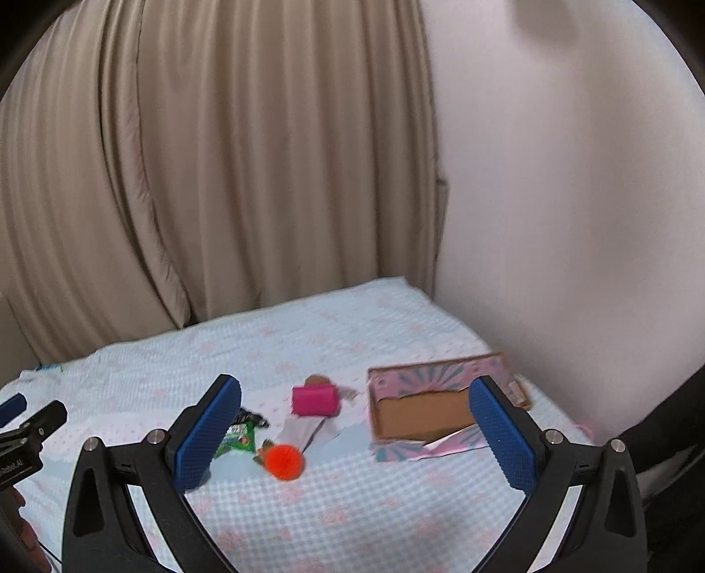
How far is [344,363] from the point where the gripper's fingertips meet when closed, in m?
0.558

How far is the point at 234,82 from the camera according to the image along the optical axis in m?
0.619

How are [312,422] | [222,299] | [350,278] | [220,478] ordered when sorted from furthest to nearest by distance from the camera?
1. [350,278]
2. [222,299]
3. [312,422]
4. [220,478]

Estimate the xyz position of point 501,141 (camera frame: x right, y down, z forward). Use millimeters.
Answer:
(414, -439, 585)

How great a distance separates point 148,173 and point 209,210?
297 mm

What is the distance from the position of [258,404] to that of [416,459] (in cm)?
36.0

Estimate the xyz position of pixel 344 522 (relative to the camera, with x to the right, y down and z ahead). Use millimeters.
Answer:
(-14, 365, 334)

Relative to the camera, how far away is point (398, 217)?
3.382 feet

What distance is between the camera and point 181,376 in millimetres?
621

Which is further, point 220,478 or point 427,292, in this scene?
point 427,292

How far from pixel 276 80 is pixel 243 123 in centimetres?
18.6

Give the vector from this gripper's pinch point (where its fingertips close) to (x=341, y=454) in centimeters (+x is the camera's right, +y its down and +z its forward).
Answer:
(-2.4, 25.8, 32.7)

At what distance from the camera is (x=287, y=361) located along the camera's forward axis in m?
0.684

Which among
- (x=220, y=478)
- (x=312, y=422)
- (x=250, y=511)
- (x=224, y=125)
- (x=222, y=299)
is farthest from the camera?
(x=222, y=299)

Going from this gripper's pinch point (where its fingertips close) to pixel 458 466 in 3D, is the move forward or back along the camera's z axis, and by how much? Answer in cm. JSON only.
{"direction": "forward", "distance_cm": 27.7}

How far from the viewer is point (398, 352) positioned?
694 mm

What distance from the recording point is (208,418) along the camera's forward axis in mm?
76

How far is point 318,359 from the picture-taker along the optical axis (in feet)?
2.251

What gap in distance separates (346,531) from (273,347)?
513 mm

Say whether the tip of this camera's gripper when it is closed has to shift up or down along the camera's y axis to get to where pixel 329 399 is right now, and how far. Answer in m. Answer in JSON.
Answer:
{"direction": "down", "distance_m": 0.165}

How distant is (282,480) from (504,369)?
48.7 centimetres

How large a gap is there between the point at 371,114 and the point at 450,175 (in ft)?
1.160

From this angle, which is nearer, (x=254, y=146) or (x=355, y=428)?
(x=355, y=428)

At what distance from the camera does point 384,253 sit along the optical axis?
1.112m

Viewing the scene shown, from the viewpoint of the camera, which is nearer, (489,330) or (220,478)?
(220,478)

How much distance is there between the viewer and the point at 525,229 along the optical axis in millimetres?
615

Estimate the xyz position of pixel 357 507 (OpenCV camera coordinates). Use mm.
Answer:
(7, 350, 359)
